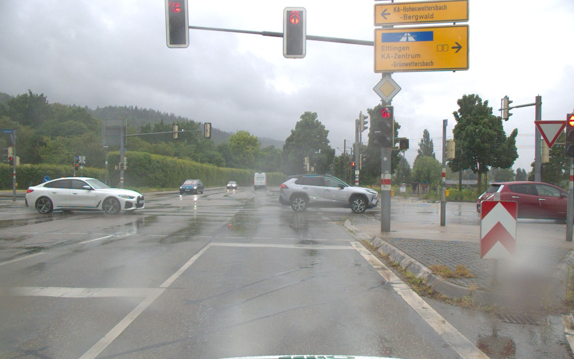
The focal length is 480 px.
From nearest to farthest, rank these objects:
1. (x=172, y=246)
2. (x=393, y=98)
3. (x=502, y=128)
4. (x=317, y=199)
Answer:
(x=172, y=246) → (x=393, y=98) → (x=317, y=199) → (x=502, y=128)

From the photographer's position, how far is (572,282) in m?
7.29

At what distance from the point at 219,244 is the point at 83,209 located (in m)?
11.1

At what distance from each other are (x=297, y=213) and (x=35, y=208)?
36.1 ft

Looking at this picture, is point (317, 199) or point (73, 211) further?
point (317, 199)

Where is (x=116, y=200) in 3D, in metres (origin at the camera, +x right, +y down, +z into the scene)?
(-7.09, 0.93, 19.55)

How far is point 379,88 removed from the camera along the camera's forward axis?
13.9m

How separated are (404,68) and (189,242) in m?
7.46

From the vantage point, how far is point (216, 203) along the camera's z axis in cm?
2977

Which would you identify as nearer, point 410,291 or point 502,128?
point 410,291

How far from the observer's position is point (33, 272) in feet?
26.6

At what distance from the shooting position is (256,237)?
488 inches

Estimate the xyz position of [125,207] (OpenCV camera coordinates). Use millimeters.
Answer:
(-6797, 1191, 19773)

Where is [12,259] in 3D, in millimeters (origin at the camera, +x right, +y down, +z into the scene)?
(-5270, 1487, 9097)

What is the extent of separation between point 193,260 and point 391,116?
44948mm

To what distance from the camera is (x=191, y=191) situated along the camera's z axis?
162ft

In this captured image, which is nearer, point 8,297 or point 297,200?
point 8,297

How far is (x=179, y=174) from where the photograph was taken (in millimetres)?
66339

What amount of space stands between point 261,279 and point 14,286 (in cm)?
353

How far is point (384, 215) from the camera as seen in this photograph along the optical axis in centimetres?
689

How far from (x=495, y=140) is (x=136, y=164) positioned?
3770cm

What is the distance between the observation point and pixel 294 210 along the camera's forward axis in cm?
2205

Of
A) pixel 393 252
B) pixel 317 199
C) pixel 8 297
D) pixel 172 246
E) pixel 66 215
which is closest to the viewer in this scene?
pixel 8 297
